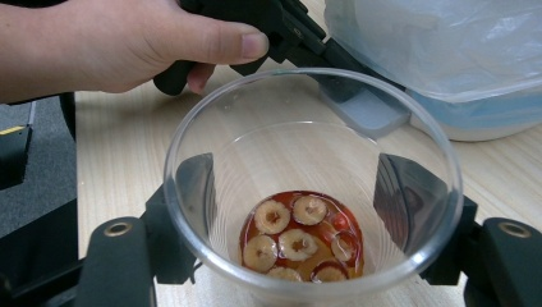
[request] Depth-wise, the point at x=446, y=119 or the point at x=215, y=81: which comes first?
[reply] the point at x=446, y=119
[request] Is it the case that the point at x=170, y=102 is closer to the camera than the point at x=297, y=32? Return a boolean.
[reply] false
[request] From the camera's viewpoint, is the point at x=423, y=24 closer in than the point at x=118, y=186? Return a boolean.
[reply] true
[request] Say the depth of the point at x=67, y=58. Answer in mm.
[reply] 150 mm
